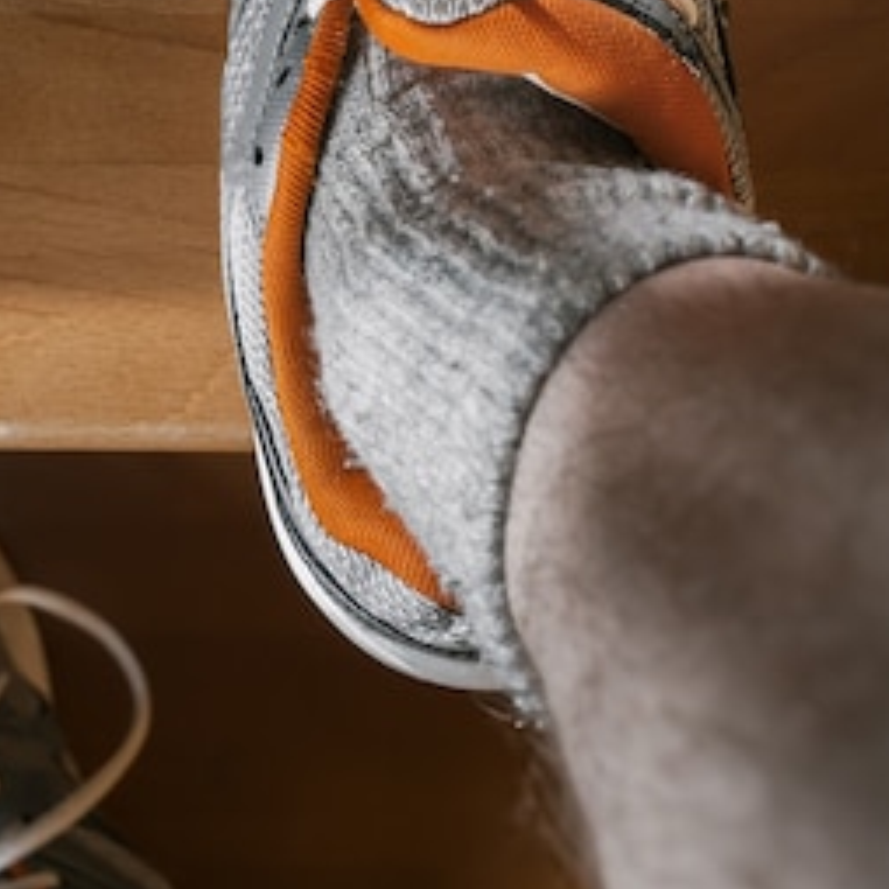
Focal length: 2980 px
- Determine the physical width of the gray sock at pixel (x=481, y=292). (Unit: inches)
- Approx. 3.3 in
